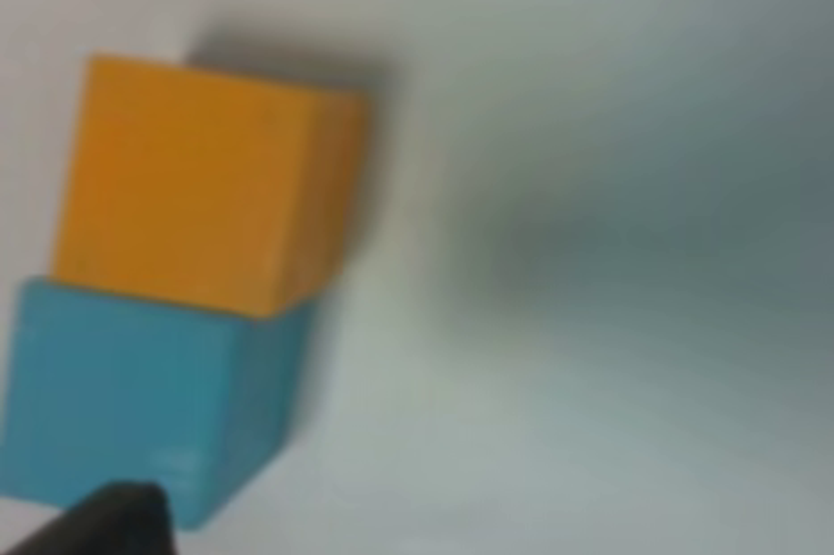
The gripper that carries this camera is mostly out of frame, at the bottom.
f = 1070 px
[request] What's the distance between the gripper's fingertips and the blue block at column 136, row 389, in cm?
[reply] 10.6cm
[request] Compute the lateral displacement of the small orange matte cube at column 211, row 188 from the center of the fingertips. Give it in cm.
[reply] 6.7cm left
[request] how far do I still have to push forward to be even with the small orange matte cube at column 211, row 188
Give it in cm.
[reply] 8.1cm
